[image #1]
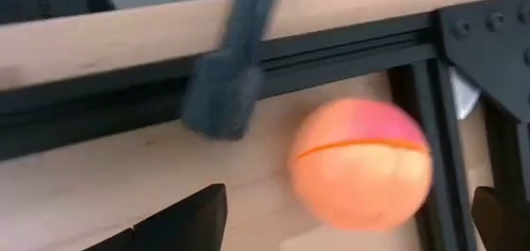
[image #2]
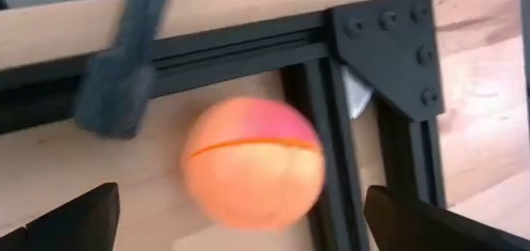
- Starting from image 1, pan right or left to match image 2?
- right
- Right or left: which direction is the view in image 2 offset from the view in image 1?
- right
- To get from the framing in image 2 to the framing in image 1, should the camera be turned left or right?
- left
